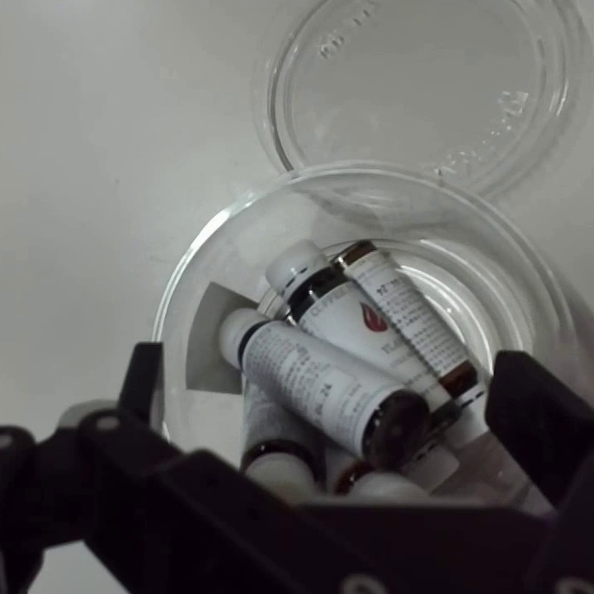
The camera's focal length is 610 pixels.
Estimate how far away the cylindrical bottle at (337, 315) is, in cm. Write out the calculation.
Physical span ≈ 7.9 cm
Edges: (277, 257), (449, 423)
Span in the image = √((449 − 277)² + (423 − 257)²) = 239 px
Distance from the camera = focal length × physical span ÷ span in the image = 610 × 7.9 ÷ 239 = 20.2 cm
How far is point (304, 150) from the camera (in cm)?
26.2
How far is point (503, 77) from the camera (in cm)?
23.6
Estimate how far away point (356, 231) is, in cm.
23.9
